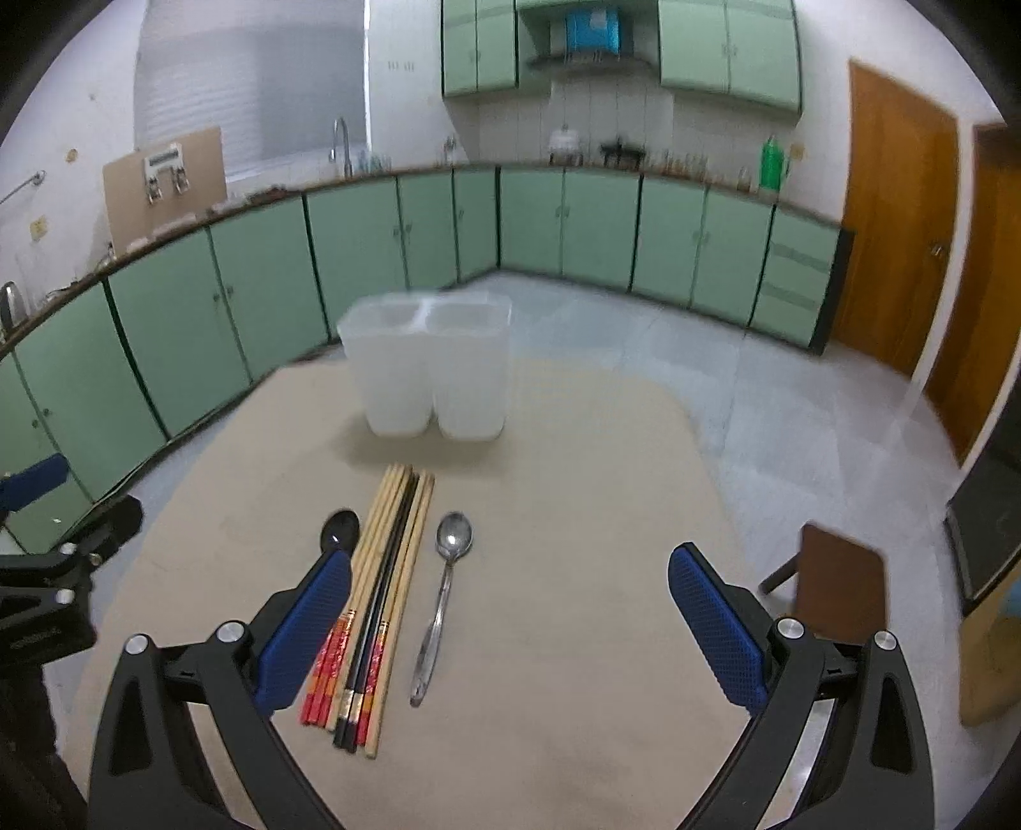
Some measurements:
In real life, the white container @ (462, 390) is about 13.7 centimetres long.
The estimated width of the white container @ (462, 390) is 6.8 centimetres.
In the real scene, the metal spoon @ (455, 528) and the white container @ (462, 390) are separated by 11.6 centimetres, point to point.
